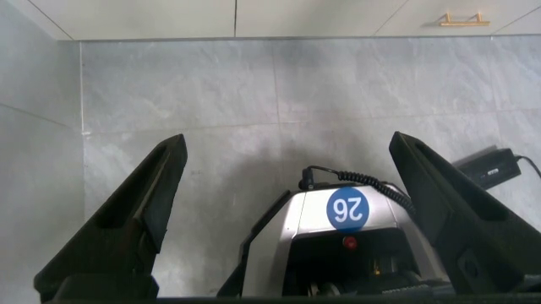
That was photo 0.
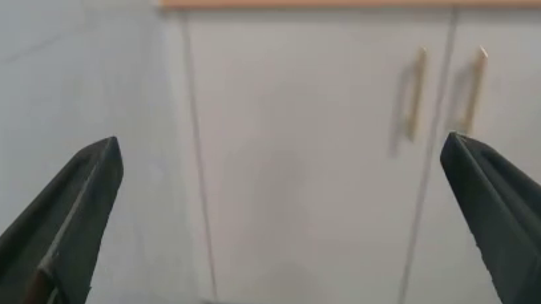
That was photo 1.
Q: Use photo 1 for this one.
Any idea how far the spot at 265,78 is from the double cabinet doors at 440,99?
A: 11.2 inches
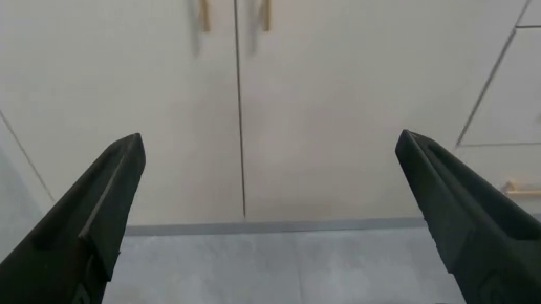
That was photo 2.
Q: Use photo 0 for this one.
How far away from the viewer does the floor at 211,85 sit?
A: 33.5 inches
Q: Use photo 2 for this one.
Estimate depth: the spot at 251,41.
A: 19.8 inches
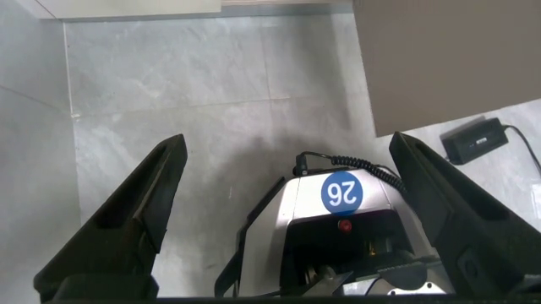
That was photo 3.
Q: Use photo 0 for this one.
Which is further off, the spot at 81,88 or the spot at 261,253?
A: the spot at 81,88
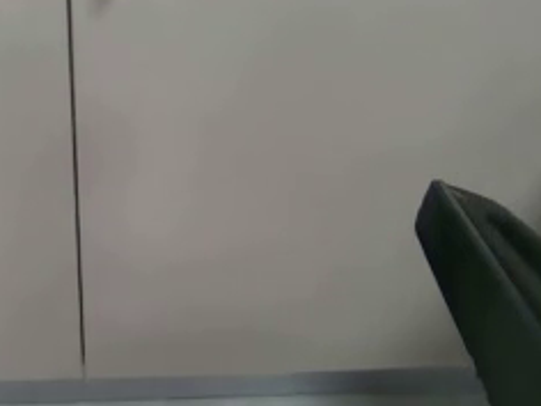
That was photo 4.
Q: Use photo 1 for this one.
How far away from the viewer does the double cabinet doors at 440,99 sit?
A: 27.8 inches
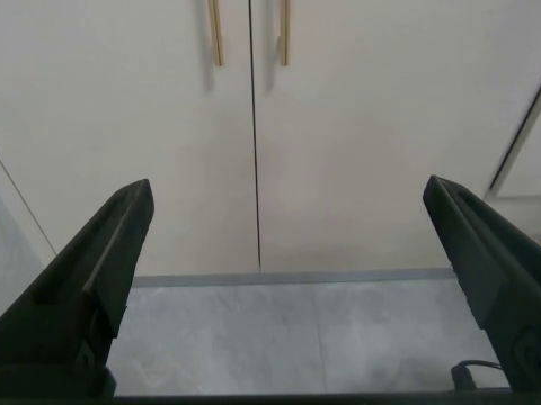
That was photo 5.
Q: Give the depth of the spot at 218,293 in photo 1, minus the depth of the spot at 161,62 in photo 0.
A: 6.9 inches
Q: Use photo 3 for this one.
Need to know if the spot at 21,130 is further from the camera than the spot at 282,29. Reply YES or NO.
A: NO
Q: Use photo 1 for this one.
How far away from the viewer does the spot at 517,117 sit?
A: 27.7 inches
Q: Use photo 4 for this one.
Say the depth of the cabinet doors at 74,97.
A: 21.6 inches
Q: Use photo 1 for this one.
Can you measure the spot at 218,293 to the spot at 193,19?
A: 24.6 inches
